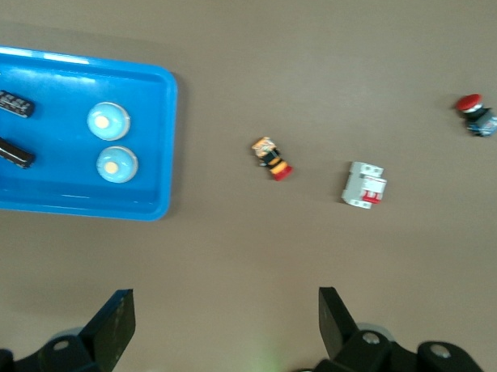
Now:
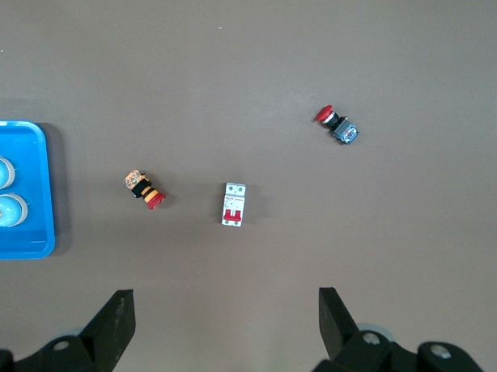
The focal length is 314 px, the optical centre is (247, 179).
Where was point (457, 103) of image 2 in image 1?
out of view
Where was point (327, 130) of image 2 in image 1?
[463, 120]
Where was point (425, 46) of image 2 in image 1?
out of view
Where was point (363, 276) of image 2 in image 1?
[464, 269]
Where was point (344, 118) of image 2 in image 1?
[488, 109]
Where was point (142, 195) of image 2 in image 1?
[270, 165]
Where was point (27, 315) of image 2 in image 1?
[120, 279]
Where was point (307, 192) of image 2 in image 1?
[429, 181]
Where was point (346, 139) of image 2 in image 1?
[485, 131]
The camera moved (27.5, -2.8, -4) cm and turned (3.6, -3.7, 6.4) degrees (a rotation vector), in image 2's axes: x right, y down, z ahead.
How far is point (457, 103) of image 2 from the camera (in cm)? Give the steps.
In image 1: out of view, so can't triangulate
Depth by eye ≈ 60.3 cm
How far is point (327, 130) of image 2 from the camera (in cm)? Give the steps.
In image 1: (463, 120)
Lens distortion: small
Corrected for the turn = (463, 120) rotated by (-3.6, 3.7, -6.4) degrees = (484, 112)
Parallax in x = 484 - 327 = 157 px
Pixels from centre = 484 - 247 = 237 px
Depth = (focal length × move right - pixels from centre × move ahead) / parallax = (314 × 27.5 - 237 × (-4)) / 157 = (8635 - (-948)) / 157 = 9583 / 157 = 61.0 cm
